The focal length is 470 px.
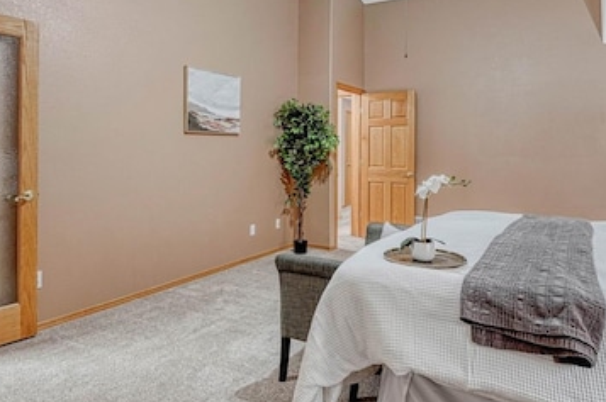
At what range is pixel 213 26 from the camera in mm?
4403

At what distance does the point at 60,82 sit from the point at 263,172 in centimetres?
247

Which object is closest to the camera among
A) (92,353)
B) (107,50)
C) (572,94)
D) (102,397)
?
(102,397)

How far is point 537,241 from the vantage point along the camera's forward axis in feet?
7.34

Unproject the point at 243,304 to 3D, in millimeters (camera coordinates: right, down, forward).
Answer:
(-470, 805, 3733)

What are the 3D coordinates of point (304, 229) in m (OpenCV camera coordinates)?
(0.02, 0.34, 5.84)

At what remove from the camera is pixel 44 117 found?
10.2ft

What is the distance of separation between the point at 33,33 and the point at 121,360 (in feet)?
6.93

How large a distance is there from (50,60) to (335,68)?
3.28 meters

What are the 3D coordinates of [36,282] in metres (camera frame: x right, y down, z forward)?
(-1.75, 0.53, 3.09)

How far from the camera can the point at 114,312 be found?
352 centimetres

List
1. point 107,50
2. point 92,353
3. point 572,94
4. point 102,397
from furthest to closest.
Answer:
point 572,94
point 107,50
point 92,353
point 102,397

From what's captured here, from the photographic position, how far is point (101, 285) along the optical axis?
11.7ft

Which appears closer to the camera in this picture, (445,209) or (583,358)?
(583,358)

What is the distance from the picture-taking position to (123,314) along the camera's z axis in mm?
3486

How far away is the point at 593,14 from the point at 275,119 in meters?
3.53

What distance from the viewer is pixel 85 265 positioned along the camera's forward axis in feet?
11.3

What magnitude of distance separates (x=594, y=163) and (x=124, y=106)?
4.68 meters

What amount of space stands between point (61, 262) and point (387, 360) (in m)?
2.54

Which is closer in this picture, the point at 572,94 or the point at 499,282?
the point at 499,282

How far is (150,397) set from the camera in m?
2.36

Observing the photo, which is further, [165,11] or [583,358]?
[165,11]

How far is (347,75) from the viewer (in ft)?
19.1
